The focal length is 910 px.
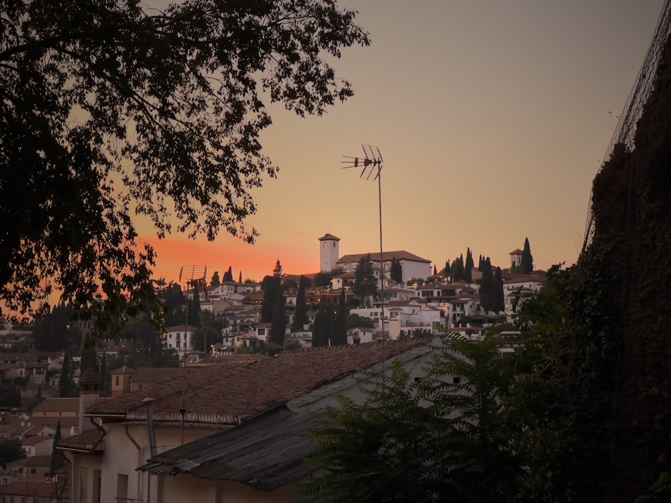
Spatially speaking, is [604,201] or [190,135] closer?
[604,201]

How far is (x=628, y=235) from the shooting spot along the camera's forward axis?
7.50 meters

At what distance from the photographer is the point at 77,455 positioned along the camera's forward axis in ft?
69.8

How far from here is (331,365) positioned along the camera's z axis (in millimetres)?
16484

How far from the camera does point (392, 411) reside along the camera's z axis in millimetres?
9898

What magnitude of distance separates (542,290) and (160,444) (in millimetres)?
8593

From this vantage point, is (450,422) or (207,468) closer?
(450,422)

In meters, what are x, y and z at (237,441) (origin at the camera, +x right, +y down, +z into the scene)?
(-1.45, 2.81, 13.39)

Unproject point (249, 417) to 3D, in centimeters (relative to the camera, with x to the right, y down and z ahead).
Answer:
(-136, 264, 1437)

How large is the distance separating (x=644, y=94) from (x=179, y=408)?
1104cm

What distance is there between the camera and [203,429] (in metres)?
15.5

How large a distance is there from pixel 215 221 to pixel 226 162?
0.79 metres

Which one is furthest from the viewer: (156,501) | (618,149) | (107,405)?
(107,405)

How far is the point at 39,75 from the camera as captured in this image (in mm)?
10180

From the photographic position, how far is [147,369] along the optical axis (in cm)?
6112

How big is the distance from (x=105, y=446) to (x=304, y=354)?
4.71 m

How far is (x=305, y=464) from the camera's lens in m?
11.0

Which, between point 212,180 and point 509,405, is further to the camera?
point 212,180

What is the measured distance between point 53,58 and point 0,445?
75.8m

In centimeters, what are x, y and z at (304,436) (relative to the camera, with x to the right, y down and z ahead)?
(-42, 252, 1233)

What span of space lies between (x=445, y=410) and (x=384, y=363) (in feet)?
11.1

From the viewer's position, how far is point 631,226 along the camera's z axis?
7.51m

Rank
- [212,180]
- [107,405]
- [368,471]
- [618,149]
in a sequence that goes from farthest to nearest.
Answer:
[107,405] > [212,180] > [368,471] > [618,149]
